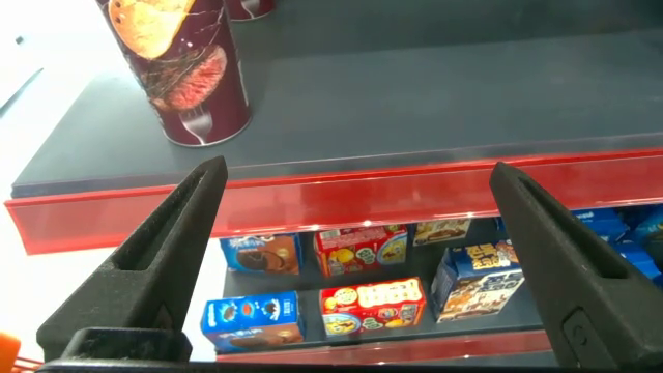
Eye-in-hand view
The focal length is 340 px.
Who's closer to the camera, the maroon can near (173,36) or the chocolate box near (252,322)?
The maroon can.

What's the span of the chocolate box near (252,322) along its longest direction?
13.8 centimetres.

